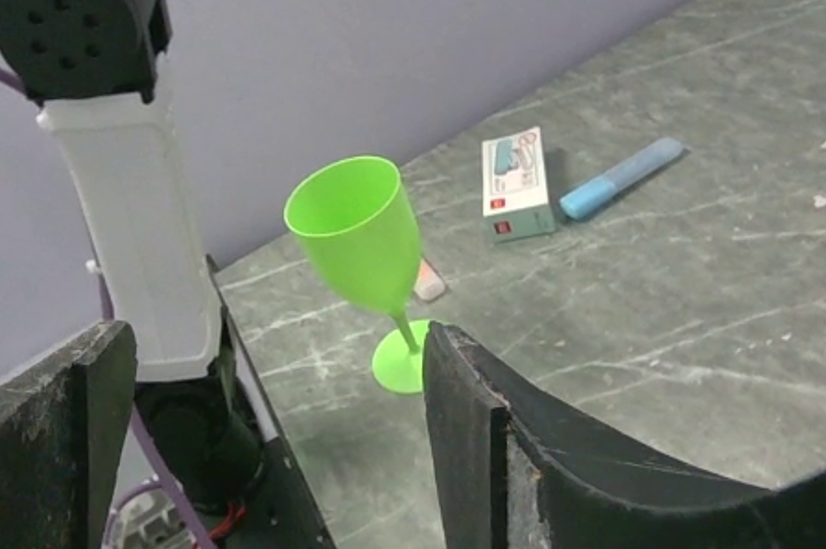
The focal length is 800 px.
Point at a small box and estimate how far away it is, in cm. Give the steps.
Location: (520, 216)
Endpoints: (483, 190), (545, 180)
Size in the image = sqrt((545 - 483)^2 + (190 - 180)^2) = 63 px
Real size ≈ 5.2 cm
Distance from the camera = focal length * real size / size in the image = 800 * 5.2 / 63 = 66.0 cm
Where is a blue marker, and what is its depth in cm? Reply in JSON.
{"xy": [596, 194], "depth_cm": 66.8}
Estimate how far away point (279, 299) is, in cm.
75.4
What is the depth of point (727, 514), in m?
0.042
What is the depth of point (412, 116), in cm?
84.5
